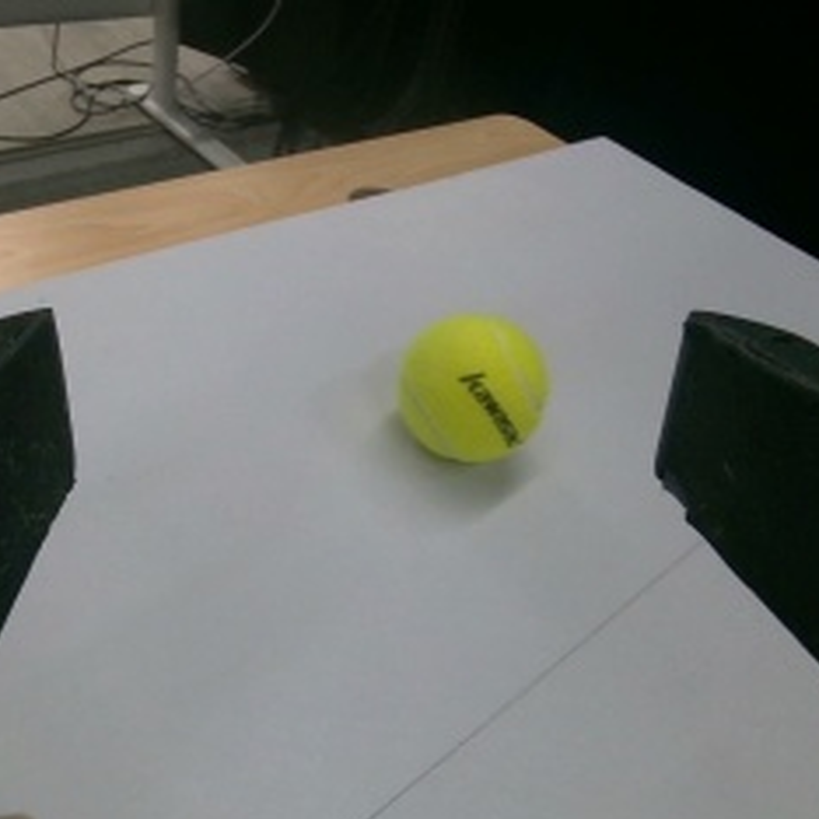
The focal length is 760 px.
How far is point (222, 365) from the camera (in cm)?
37.6
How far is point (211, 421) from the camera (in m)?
0.347
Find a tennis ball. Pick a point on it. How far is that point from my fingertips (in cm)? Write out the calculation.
Where the fingertips would meet: pixel (352, 387), depth: about 10.8 cm
Tennis ball: pixel (474, 379), depth: about 31.0 cm
Ahead = object depth - fingertip depth = 31.0 - 10.8 = 20.2 cm
Right of the fingertips: about 5.9 cm
Down from the fingertips: about -1.2 cm
Distance = sqrt(ahead^2 + right^2 + down^2) = sqrt(20.2^2 + 5.9^2 + (-1.2)^2) = 21.1 cm
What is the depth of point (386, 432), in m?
0.361
